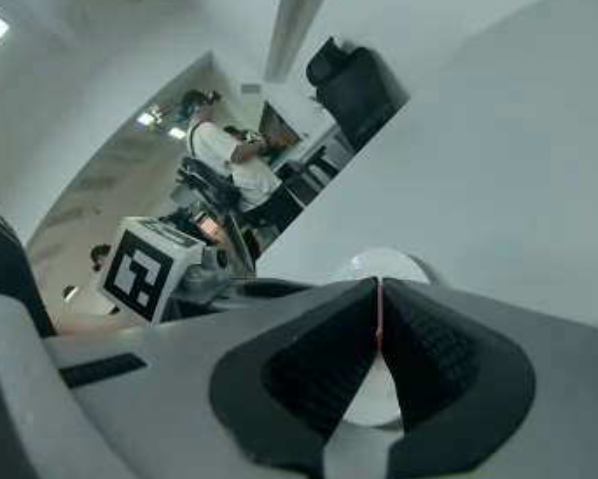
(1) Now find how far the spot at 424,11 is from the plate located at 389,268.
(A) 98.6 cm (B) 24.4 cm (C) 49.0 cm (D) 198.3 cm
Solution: A
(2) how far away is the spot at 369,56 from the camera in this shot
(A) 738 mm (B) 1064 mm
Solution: B
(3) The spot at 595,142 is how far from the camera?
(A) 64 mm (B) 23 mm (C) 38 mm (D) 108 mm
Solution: D
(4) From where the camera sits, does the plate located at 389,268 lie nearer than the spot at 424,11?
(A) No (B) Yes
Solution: B
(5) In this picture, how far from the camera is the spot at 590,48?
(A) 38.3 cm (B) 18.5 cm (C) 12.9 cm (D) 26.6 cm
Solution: C
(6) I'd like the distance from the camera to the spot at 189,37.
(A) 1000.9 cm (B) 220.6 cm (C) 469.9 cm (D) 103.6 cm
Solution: B
